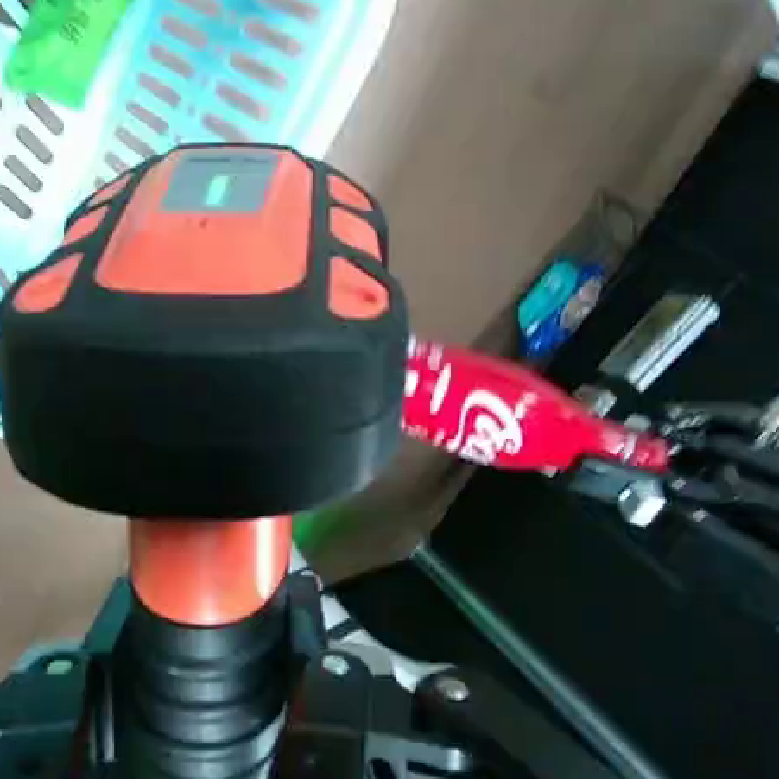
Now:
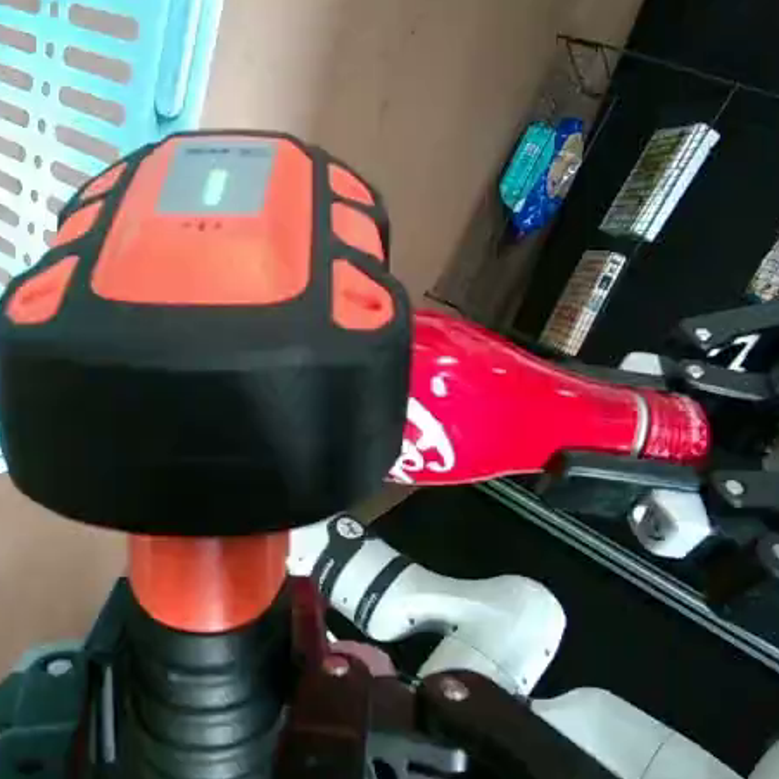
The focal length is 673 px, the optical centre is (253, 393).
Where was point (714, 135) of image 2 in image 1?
[716, 309]
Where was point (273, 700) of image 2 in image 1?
moved
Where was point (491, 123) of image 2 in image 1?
[523, 251]
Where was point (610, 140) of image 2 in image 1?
[622, 294]
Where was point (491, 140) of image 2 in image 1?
[520, 266]
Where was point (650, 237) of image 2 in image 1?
[641, 387]
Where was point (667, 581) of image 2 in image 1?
[589, 712]
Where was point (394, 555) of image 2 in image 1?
[345, 617]
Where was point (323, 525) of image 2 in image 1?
hidden
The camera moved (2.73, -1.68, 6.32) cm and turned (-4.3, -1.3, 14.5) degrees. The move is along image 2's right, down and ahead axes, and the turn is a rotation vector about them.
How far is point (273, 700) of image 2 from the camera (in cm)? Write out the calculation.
Same point in image 1: it moved, so can't triangulate
Estimated depth ~ 12.9 cm
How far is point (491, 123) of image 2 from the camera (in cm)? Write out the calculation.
Same point in image 1: (523, 251)
Lens distortion: small
Corrected for the turn = (523, 251) rotated by (4.3, 1.3, -14.5) degrees = (495, 129)
Parallax in y = 129 - 123 = 6 px, too small to triangulate
Estimated depth ~ 89.1 cm
